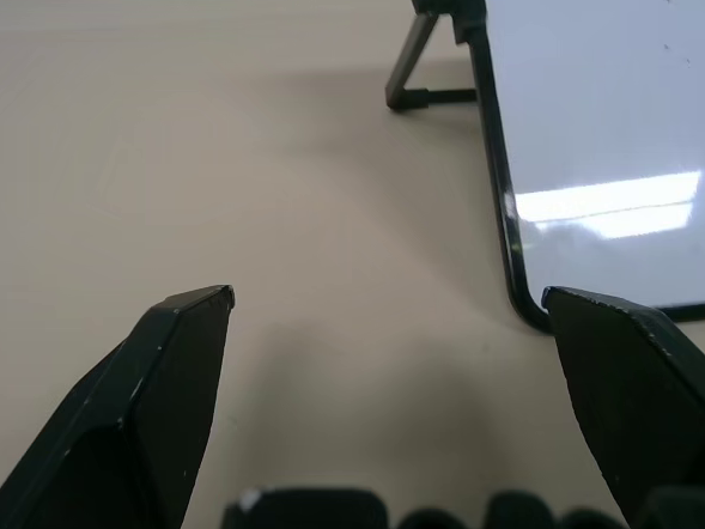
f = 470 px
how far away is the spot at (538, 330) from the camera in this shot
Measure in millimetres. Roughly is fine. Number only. 130
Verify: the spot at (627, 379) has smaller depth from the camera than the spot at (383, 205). Yep
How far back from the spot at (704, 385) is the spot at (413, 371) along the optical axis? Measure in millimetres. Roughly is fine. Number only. 57
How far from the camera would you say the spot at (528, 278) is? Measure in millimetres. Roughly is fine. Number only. 129
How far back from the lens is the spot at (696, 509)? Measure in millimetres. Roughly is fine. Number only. 51
